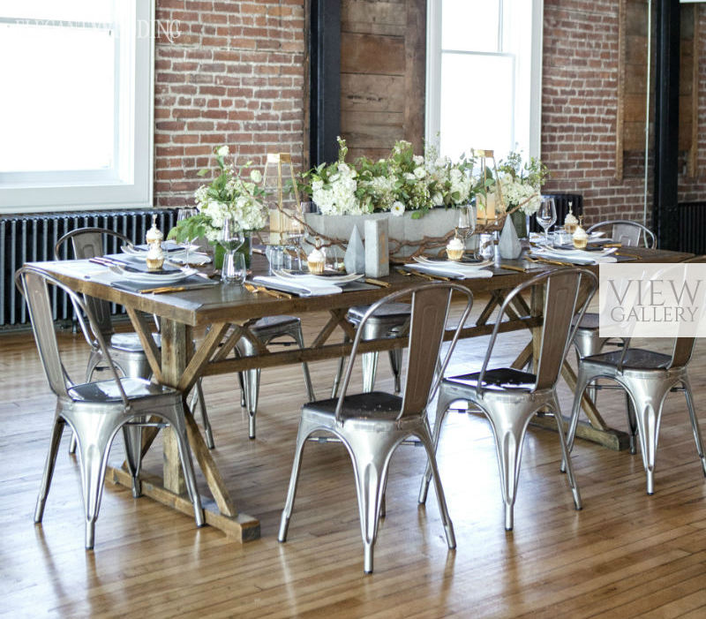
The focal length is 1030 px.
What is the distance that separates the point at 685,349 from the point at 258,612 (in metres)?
2.05

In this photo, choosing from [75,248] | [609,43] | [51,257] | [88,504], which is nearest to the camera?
[88,504]

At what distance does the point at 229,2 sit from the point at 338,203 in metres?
3.95

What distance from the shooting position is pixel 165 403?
11.3 ft

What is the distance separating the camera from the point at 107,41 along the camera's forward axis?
7.14 meters

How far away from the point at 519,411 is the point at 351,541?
2.43 ft

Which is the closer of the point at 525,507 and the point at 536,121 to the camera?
the point at 525,507

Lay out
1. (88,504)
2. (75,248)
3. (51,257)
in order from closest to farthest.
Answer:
(88,504), (75,248), (51,257)

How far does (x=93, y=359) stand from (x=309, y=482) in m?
1.08

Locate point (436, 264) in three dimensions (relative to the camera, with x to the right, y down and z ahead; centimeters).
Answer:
(33, -18, 410)

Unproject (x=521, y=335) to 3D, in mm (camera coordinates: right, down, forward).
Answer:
(1168, 178, 7164)

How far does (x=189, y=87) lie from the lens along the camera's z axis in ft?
24.2

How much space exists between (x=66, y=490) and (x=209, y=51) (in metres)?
4.35

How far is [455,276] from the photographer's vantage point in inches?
155

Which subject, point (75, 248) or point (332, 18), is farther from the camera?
point (332, 18)

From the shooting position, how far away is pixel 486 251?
4.40 meters

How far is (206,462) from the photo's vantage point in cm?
356

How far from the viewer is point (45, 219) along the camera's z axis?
6750 millimetres

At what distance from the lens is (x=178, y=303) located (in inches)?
130

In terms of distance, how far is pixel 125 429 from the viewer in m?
3.73

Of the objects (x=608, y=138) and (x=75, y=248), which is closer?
(x=75, y=248)

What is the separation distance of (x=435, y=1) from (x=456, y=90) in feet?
2.66

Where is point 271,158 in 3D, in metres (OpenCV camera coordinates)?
(-0.32, -0.59, 4.03)
